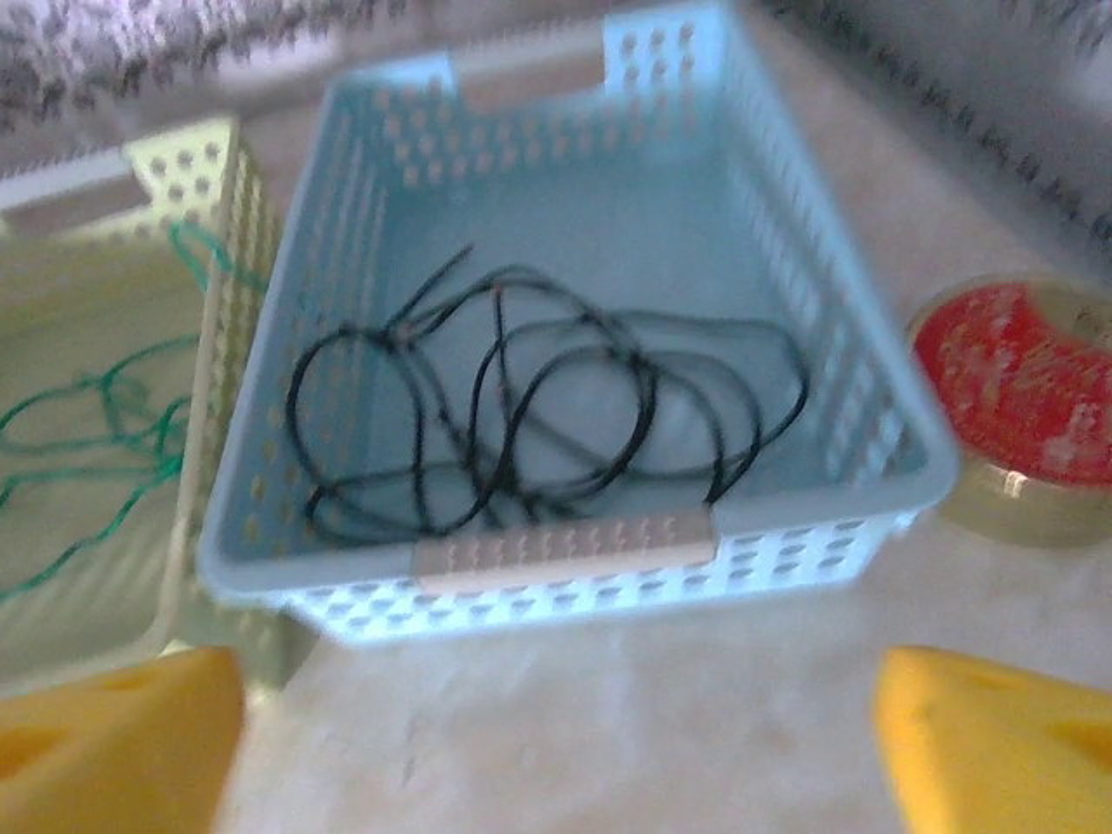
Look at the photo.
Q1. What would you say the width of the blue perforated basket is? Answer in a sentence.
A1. For the blue perforated basket, the width is 20.9cm.

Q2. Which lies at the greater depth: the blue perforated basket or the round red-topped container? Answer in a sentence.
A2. Looking at the blue perforated basket and the round red-topped container, the one further back is the round red-topped container.

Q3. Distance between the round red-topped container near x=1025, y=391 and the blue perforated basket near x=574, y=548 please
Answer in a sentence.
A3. Measured point to point, the round red-topped container and the blue perforated basket are 17.1cm apart.

